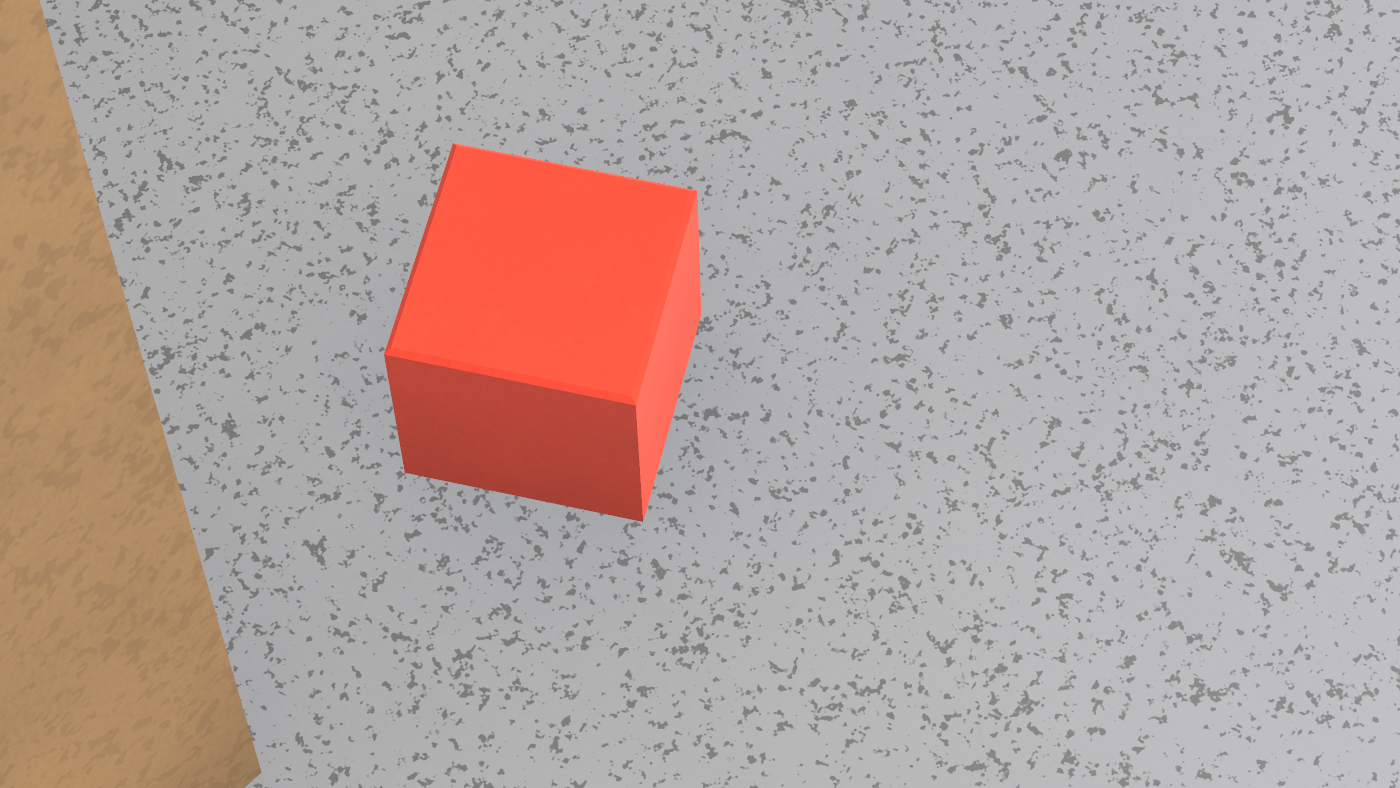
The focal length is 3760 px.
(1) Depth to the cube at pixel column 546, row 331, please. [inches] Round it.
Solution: Around 19 inches
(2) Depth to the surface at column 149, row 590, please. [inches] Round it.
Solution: Around 17 inches
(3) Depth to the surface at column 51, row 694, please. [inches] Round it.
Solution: Around 17 inches
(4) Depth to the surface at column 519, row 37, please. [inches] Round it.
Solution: Around 21 inches
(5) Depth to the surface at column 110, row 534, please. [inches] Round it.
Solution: Around 16 inches
